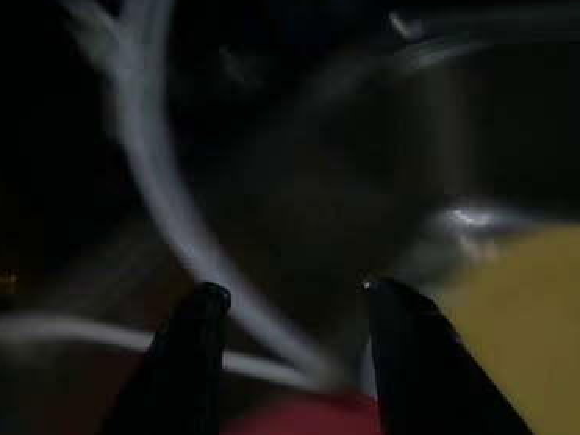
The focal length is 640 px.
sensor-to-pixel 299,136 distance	0.505 m
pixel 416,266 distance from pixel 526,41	0.208 m
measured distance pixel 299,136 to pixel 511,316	0.205 m
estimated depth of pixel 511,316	0.414 m
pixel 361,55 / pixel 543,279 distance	0.255 m
